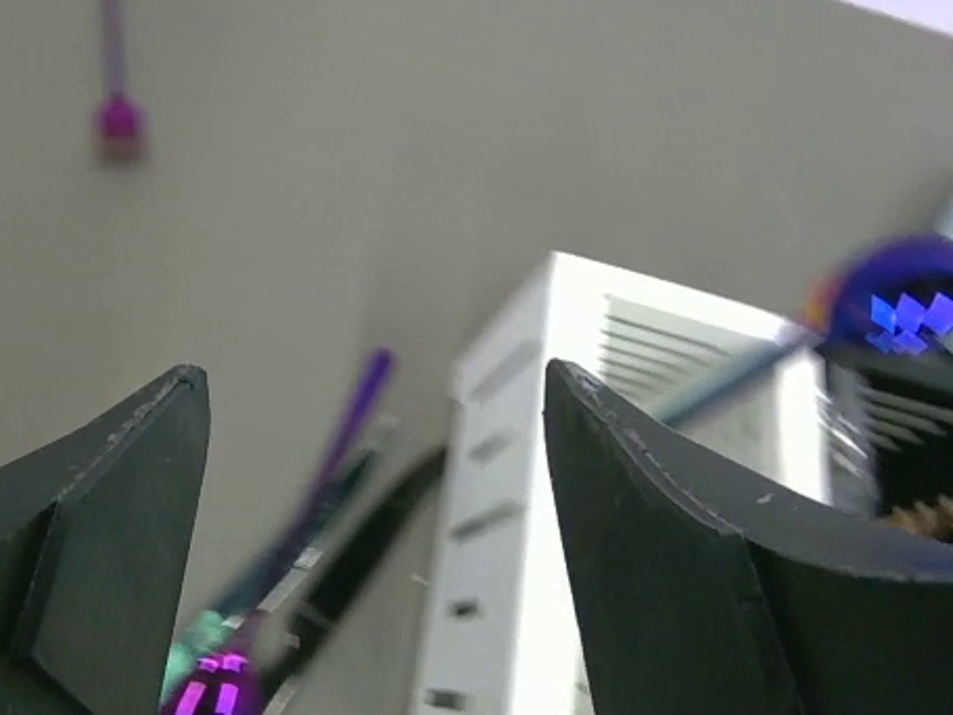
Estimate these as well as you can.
How far must the jaws travel forward to reach the level of the thin purple stick at pixel (113, 26)?
1. 966mm
2. 569mm
3. 335mm
3. 335mm
How far must the jaws travel forward to reach the level of the iridescent blue-purple metal spoon at pixel (901, 297)?
1. 64mm
2. 101mm
2. 101mm
How far must the jaws travel forward to reach the level of the white slotted plastic caddy at pixel (521, 496)?
1. 28mm
2. 43mm
2. 43mm
Would lining up on the iridescent blue-purple metal spoon at pixel (901, 297) mean heading right?
1. No
2. Yes
2. Yes
Is the white slotted plastic caddy at pixel (521, 496) further left than the gripper is?
1. Yes
2. No
2. No
Sideways adjustment for the thin purple stick at pixel (113, 26)?
1. 153mm to the right
2. 153mm to the left
2. 153mm to the left
